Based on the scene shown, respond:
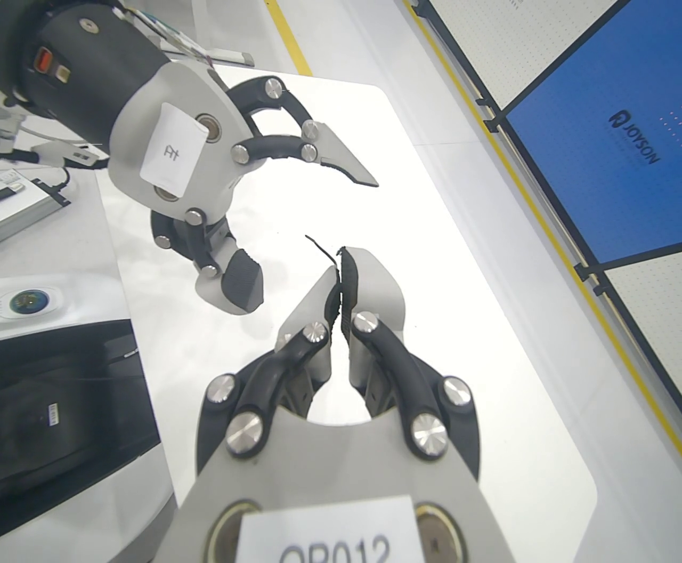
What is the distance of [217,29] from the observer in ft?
4.389

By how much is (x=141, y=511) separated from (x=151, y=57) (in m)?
0.815

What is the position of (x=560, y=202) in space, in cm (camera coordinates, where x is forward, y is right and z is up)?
(191.7, 170.6, 53.8)

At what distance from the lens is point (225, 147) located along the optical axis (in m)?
0.116

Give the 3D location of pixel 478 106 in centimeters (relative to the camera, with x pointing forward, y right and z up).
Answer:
(209.5, 115.3, 142.9)

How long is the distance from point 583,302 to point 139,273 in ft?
8.022

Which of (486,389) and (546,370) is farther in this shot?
(546,370)

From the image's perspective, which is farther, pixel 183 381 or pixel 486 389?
pixel 486 389

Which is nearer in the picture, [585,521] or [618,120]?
[585,521]

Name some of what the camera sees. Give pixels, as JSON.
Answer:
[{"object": "zip tie", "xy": [321, 249]}]

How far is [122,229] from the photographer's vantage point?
0.286 metres

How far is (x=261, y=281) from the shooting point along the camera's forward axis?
190mm

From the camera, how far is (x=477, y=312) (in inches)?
18.48

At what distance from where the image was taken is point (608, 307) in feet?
5.935

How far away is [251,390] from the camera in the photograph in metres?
0.066

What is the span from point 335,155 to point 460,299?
41.9cm

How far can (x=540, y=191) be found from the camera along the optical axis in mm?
2000

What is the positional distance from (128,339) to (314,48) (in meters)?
1.952
